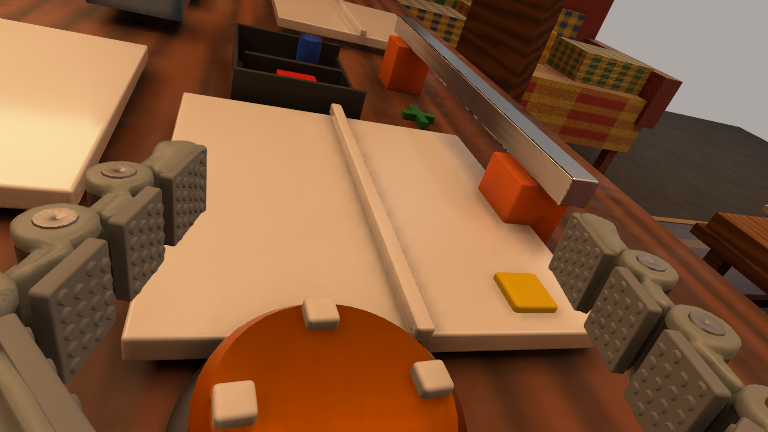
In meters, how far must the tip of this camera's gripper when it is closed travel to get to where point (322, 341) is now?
0.072

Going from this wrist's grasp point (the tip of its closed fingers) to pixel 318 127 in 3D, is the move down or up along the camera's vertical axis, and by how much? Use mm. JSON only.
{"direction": "up", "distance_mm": 74}

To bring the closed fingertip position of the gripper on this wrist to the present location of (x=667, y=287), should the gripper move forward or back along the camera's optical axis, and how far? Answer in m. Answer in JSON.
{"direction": "back", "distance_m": 0.028}

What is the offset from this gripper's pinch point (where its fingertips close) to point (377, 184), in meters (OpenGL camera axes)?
(-0.007, 0.021, -0.192)

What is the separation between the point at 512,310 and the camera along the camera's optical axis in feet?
0.863

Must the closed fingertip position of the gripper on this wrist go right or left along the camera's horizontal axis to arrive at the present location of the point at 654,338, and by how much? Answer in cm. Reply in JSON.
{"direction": "right", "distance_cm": 6.4}

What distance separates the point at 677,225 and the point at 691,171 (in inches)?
52.62

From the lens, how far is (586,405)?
0.830ft

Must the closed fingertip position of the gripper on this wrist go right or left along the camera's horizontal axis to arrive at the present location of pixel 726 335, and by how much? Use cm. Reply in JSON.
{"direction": "right", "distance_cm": 7.5}

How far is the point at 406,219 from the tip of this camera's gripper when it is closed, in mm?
164

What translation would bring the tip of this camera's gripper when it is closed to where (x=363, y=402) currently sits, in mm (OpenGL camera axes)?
(-9, -71, -21)

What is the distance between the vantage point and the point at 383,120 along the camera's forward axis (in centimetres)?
52.1

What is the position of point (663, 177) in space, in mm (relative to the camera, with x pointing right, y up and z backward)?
(1941, 267, -3200)

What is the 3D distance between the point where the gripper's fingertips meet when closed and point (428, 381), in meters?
0.074

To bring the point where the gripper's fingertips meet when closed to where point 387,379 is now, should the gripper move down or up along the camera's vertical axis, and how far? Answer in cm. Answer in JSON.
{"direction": "down", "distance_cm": 6.7}

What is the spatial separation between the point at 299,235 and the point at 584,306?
6.66 inches

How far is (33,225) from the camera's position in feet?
0.292

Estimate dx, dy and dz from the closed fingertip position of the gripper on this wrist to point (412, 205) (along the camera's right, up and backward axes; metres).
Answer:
(0.019, 0.005, -0.181)

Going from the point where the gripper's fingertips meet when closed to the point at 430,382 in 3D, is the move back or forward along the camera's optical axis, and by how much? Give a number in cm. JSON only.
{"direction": "forward", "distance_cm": 2.9}

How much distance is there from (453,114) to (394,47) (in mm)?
116
